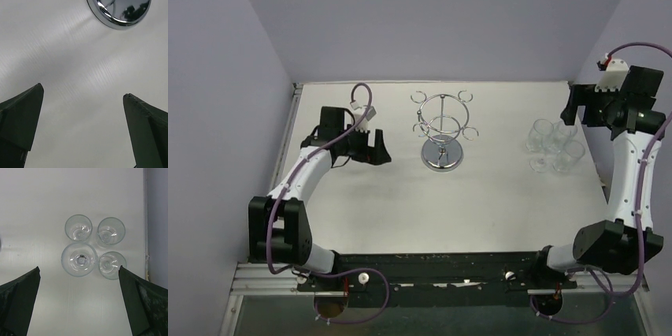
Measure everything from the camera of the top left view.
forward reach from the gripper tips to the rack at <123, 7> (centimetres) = 20.5
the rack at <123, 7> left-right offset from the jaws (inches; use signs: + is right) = +2.8
